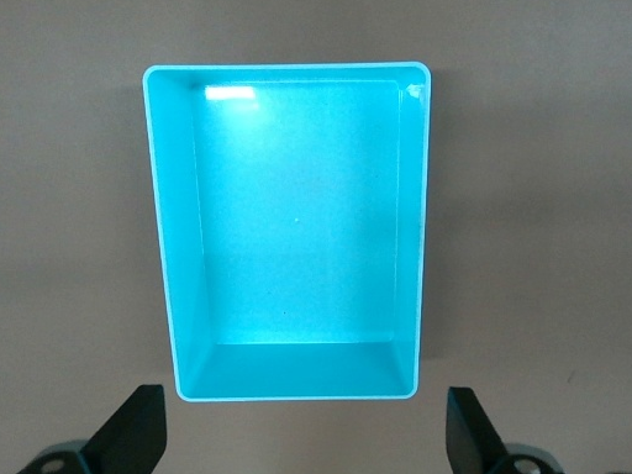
how much left or right till im lined up with the blue container near x=166, y=242

147 mm to the left

With 400 mm more along my pointing direction, would I still be short of the blue container near x=166, y=242?

No

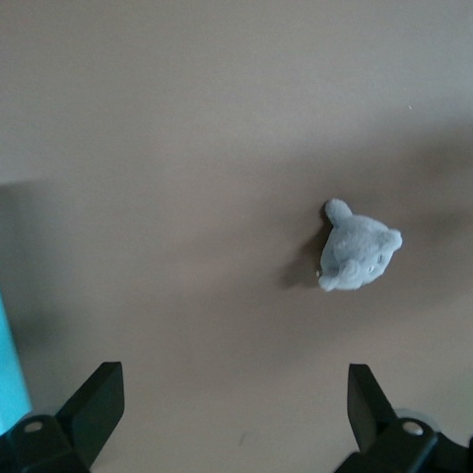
how much left or right till im lined up with the plush toy near x=359, y=254

120 mm to the right

With 100 mm more along my pointing direction, would I still be short of the plush toy near x=359, y=254?

Yes

